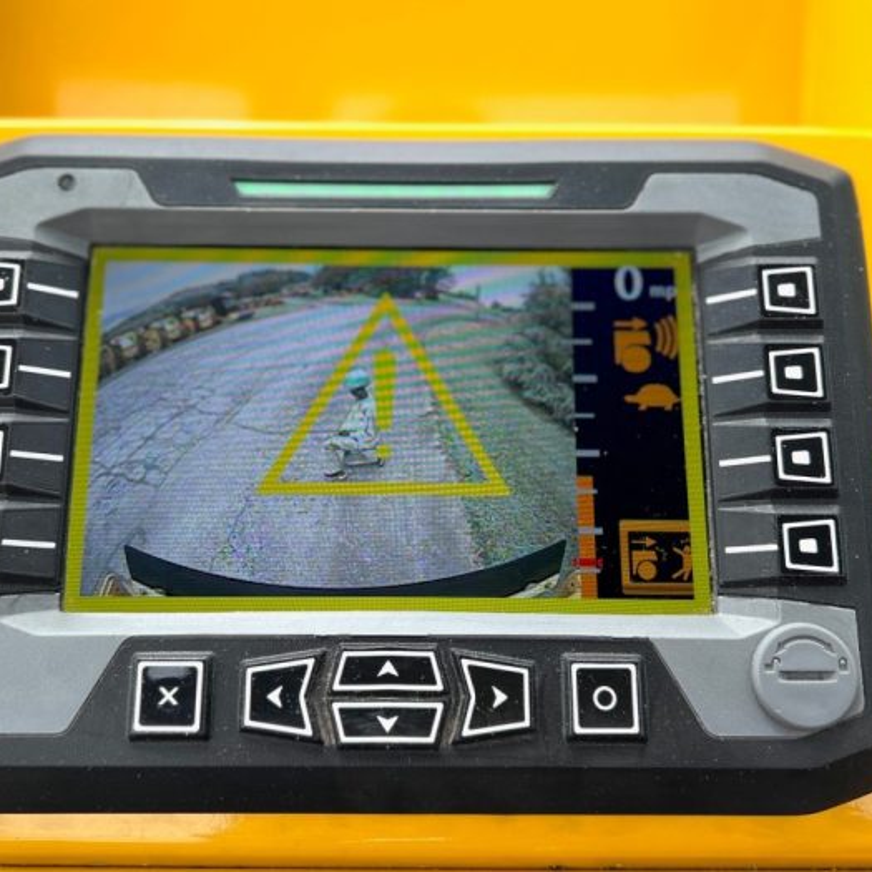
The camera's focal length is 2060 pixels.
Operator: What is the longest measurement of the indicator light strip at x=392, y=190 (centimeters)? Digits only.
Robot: 8.3
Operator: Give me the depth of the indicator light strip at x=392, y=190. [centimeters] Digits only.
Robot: 53.5
